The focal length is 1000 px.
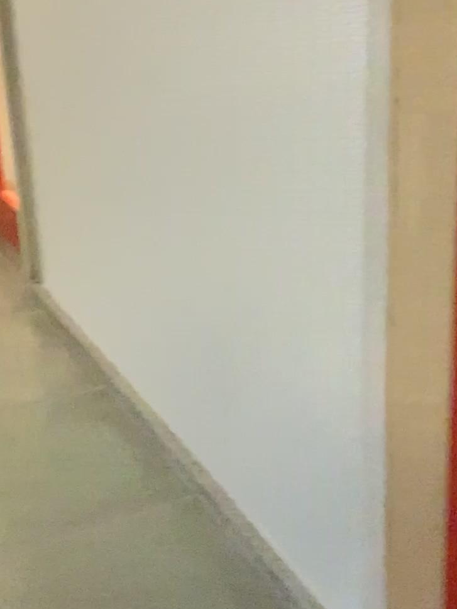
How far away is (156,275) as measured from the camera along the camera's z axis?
8.52ft

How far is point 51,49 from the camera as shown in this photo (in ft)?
10.1

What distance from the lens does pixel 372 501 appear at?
1700 mm

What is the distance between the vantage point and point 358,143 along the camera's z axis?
1.55 meters

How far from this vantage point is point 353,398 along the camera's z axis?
1.75 m

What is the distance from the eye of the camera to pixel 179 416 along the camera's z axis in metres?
2.62

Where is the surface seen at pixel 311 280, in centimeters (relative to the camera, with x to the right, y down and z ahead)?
(15, -4, 182)

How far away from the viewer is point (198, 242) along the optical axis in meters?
2.29

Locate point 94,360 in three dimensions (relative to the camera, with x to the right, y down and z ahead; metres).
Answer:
(-0.42, 0.17, 3.22)

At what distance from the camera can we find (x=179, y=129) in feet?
7.39

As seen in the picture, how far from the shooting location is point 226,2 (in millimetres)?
1907
